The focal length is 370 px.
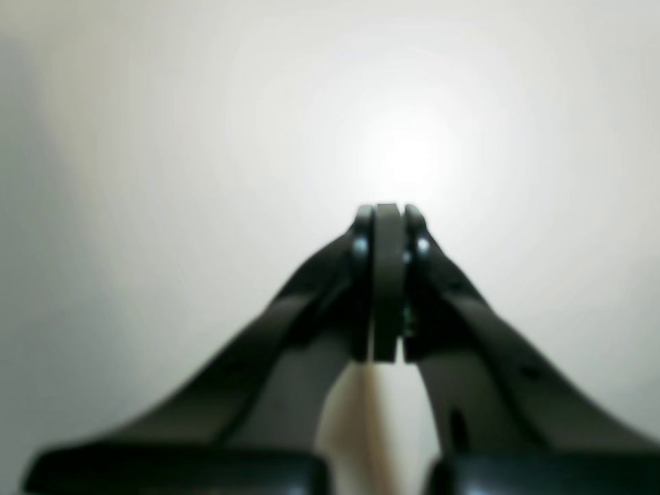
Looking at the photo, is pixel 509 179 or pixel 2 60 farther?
pixel 2 60

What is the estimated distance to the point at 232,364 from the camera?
6.5cm

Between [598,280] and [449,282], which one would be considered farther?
[598,280]

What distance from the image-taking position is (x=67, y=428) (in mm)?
186

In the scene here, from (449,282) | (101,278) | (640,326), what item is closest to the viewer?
(449,282)

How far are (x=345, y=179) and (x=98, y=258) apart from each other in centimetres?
13.2

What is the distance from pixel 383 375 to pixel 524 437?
0.12 metres

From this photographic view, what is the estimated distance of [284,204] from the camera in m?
0.20

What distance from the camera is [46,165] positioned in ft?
0.75

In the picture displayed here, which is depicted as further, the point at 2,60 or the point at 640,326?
the point at 2,60

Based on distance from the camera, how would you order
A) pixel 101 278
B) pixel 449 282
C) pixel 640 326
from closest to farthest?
pixel 449 282 < pixel 640 326 < pixel 101 278

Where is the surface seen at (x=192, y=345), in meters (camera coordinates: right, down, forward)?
(-0.063, 0.046, 0.185)

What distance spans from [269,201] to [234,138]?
43 mm

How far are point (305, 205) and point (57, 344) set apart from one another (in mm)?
138

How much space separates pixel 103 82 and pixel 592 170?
0.901 ft

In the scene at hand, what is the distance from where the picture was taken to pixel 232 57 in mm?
226

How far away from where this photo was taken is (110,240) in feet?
0.68

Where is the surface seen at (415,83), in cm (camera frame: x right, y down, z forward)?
(4.7, -8.9, 20.0)

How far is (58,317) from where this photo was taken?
202mm

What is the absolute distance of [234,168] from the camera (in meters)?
0.21

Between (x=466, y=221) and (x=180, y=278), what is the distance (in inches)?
5.63

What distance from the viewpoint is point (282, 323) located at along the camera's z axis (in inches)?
2.93

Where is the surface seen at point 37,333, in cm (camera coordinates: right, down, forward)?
(-14.2, 4.2, 20.2)
